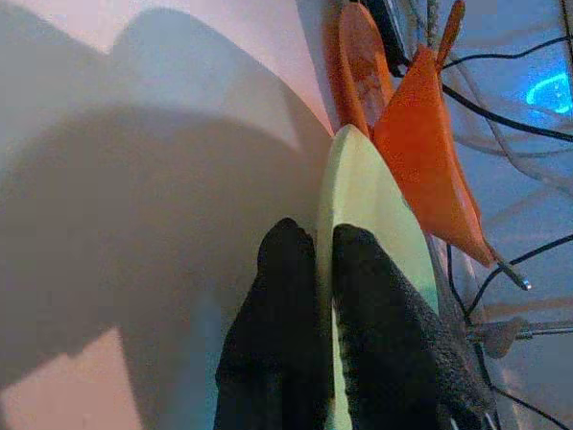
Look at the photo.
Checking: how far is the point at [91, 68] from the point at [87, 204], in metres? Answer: 0.031 m
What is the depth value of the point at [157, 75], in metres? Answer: 0.101 m
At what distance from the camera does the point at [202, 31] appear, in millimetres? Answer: 121 mm
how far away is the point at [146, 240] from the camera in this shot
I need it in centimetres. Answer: 8.5 cm
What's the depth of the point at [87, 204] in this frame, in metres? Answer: 0.077 m
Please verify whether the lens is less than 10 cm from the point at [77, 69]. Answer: yes
